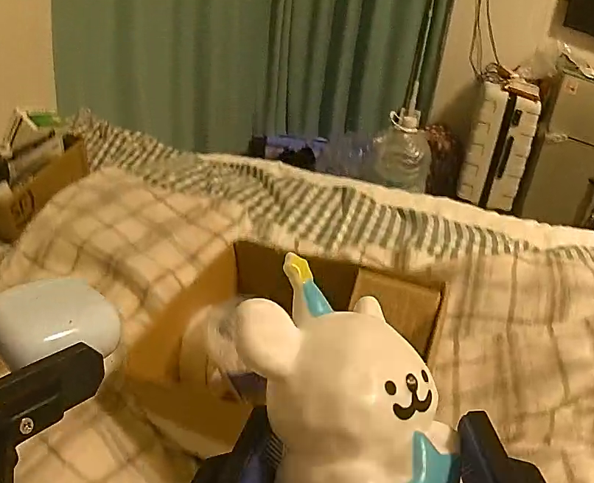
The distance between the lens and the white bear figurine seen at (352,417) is 8.5 cm.
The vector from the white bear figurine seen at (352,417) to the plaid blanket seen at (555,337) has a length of 40.3 cm.
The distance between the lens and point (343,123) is 251.6 cm.
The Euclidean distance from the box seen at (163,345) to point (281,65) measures 227.9 cm.
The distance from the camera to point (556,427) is 31.7 cm.
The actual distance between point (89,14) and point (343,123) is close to 169.6 cm.
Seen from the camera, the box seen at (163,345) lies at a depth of 36.6 cm.
